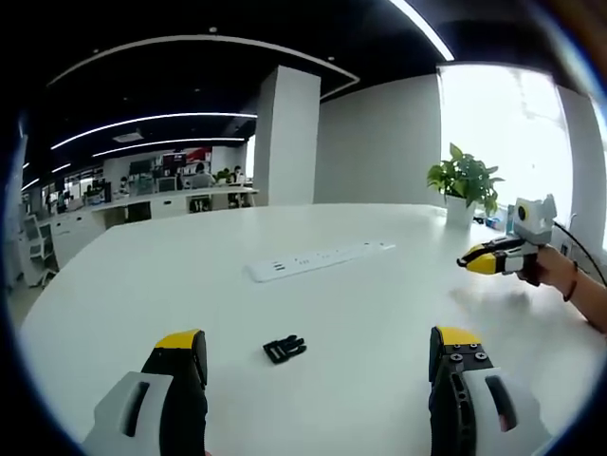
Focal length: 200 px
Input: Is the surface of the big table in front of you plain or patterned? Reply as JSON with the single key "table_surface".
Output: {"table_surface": "plain"}
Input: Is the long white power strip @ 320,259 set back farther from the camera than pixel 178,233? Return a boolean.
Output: False
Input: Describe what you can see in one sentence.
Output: A small black buckle and a long white strip lie on a large white table in an office, with a potted plant at the far side and a person's hand holding a yellow-tipped gripper on the right.
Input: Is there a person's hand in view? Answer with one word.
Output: Yes
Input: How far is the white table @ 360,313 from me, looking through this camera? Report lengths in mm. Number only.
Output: 191
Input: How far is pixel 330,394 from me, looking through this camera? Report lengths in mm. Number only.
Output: 103
